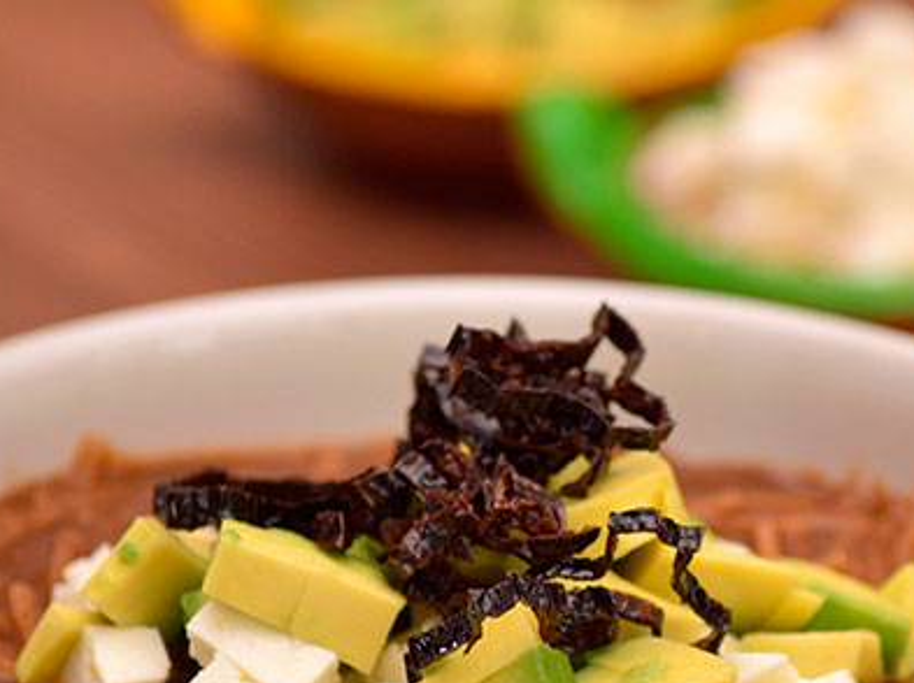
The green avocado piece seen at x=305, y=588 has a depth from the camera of 0.37 metres.
